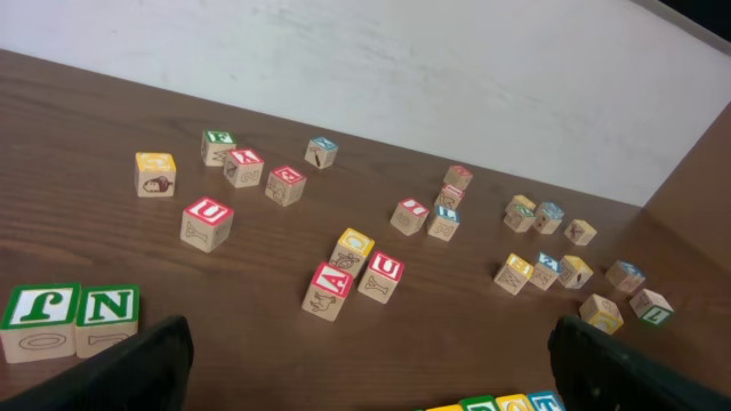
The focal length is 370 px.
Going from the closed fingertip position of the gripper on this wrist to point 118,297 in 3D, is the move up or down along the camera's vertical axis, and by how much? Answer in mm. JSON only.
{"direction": "down", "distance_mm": 21}

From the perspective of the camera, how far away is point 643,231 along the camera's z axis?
0.800m

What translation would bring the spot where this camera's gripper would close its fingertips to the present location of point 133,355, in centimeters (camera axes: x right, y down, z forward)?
(-4.6, -0.4, -2.2)

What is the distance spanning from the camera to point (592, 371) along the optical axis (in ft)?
0.257

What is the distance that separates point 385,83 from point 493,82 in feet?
0.655

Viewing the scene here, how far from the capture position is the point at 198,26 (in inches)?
19.71

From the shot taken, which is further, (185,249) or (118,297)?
(185,249)

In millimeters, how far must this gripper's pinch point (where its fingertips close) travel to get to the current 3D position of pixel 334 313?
211

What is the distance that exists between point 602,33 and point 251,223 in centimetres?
68.0

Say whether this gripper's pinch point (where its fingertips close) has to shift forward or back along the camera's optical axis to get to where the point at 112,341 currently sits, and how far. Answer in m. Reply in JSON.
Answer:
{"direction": "forward", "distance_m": 0.121}

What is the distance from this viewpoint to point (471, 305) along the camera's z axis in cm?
38.4

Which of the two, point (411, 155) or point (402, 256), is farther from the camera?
point (411, 155)

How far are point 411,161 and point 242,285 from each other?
0.410 meters

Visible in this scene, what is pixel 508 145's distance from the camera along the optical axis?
29.18 inches

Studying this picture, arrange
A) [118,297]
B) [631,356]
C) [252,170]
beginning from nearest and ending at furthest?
[631,356] < [118,297] < [252,170]

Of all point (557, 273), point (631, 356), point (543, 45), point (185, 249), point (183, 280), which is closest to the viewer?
point (631, 356)

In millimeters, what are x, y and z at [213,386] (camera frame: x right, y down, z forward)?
(-97, 113, 230)

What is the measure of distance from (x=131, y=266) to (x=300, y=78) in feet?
1.274

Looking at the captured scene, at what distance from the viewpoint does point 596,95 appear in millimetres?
721

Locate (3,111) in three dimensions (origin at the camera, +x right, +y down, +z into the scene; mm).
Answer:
(-366, -95, 370)

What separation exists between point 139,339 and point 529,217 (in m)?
0.560

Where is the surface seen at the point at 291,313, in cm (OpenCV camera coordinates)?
(-6.1, 8.6, 29.6)

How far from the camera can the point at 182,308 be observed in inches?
10.45

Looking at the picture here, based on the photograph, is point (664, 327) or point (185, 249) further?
point (664, 327)

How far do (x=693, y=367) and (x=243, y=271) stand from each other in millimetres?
531

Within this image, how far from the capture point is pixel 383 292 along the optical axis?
13.18 inches

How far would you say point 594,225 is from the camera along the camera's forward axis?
28.34 inches
